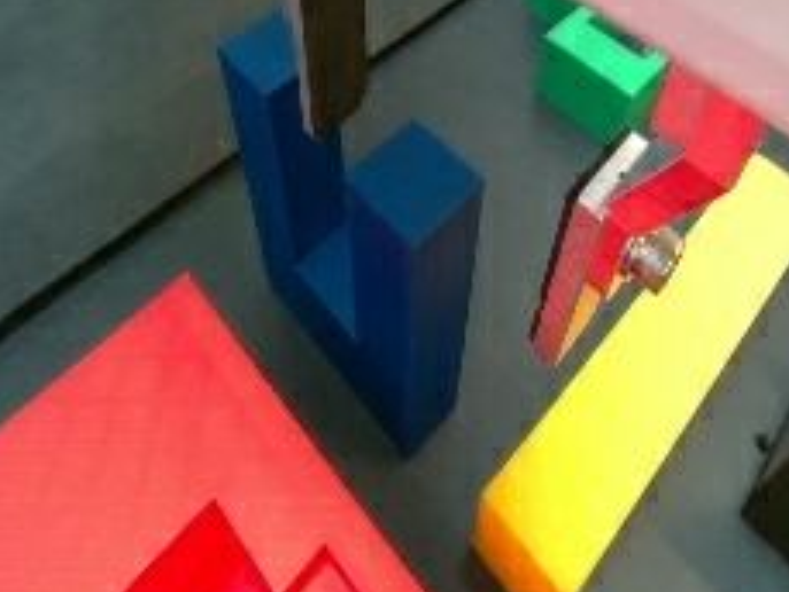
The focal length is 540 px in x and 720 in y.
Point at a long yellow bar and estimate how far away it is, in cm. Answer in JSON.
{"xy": [563, 493], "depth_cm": 18.2}
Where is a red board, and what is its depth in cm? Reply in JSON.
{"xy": [84, 497], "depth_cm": 16.1}
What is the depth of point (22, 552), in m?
0.154
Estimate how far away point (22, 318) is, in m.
0.258
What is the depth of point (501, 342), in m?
0.255
